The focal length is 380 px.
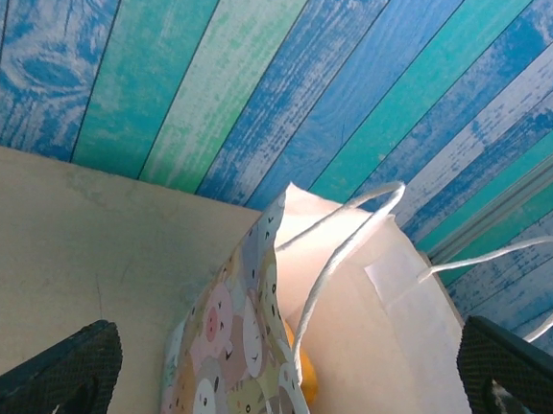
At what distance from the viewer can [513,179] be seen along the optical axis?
0.808 m

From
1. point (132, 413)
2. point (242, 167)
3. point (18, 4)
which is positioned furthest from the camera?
point (242, 167)

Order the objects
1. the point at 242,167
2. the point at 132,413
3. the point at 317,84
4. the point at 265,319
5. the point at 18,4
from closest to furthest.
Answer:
the point at 265,319 < the point at 132,413 < the point at 18,4 < the point at 317,84 < the point at 242,167

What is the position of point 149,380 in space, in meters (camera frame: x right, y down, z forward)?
(-0.131, 0.180, 0.387)

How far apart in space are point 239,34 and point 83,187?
0.288 m

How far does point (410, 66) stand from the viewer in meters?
0.551

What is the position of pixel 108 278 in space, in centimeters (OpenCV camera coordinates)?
(-19.5, 8.3, 43.9)

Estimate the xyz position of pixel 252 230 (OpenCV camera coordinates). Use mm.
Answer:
(-17, 17, 268)

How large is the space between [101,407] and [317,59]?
1.657 ft

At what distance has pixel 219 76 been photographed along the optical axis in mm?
502

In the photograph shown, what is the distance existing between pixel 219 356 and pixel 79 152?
40.3 cm

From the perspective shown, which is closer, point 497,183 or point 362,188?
point 362,188

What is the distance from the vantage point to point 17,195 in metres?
0.449

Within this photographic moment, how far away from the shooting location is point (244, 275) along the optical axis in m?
0.261

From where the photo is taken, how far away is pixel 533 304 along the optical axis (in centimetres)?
74.9

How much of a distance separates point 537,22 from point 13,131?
75.0 centimetres

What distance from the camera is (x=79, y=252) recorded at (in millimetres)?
442

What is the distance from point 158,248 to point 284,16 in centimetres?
34.0

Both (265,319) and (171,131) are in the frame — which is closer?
(265,319)

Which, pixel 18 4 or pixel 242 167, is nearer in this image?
pixel 18 4

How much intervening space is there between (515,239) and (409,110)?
0.439m

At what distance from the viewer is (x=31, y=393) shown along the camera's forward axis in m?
0.065

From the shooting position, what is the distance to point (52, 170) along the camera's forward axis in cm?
49.7
